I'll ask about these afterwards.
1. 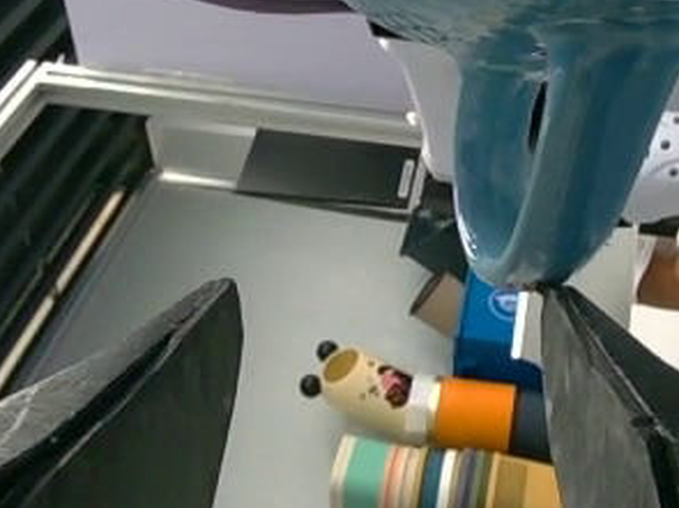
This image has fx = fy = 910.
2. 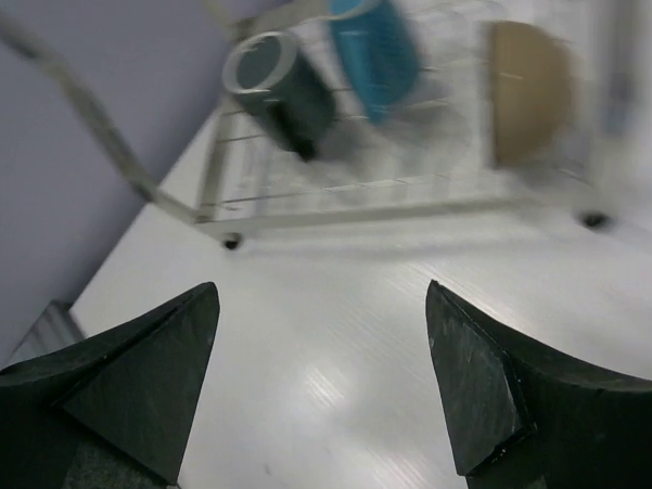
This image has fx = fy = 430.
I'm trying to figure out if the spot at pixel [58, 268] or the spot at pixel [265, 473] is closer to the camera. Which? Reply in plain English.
The spot at pixel [265, 473], I think.
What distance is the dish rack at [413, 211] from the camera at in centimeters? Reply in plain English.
Roughly 39.4 cm from the viewpoint.
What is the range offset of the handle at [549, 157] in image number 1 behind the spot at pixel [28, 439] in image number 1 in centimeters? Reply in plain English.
3.0 cm.
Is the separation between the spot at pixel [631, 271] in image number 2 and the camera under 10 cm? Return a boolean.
false
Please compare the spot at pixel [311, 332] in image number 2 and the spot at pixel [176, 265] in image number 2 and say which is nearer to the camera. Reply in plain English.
Pretty sure it's the spot at pixel [311, 332] in image number 2.
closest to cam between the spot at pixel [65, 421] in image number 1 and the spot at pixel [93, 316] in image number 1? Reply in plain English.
The spot at pixel [65, 421] in image number 1, by the look of it.
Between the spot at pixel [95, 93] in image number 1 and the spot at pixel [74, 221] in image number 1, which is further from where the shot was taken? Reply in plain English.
It's the spot at pixel [74, 221] in image number 1.
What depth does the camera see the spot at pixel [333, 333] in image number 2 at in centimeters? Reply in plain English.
Approximately 42.4 cm.
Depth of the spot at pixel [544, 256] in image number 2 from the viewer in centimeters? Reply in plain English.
It's roughly 36.1 cm from the lens.
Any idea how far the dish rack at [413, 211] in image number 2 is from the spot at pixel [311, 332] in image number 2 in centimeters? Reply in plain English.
About 15.8 cm.
